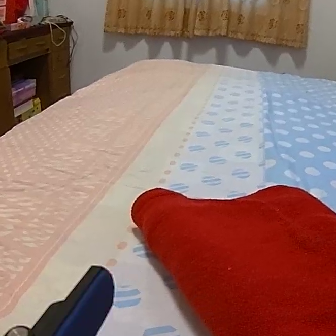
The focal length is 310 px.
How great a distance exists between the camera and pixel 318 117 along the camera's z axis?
0.79m

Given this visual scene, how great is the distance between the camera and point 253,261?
0.799ft

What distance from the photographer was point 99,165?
1.667ft

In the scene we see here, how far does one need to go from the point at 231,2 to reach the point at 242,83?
4.293ft

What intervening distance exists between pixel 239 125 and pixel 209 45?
1.73 meters

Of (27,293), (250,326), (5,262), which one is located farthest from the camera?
(5,262)

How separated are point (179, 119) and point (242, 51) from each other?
1.72 m

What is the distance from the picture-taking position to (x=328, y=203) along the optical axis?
423 mm

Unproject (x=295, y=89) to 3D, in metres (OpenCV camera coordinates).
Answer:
(0.497, -0.320, 1.134)

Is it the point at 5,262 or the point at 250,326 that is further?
the point at 5,262

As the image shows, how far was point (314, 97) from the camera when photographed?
1.05 m

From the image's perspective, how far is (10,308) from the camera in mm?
239

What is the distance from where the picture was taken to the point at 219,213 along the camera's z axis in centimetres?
32.1

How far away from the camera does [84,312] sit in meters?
0.09

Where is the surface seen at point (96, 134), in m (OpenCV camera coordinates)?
(-0.147, -0.067, 0.615)

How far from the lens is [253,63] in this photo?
218.9 centimetres

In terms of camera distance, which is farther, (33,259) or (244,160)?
(244,160)

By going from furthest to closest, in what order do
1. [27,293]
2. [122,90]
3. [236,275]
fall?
[122,90] > [27,293] > [236,275]

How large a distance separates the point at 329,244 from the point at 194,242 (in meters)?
0.13

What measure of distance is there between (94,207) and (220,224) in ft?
0.60

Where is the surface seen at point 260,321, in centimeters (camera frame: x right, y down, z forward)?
(5.9, 10.4, 18.5)

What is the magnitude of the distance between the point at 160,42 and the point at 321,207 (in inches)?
87.18

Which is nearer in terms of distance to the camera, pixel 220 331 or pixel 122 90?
pixel 220 331
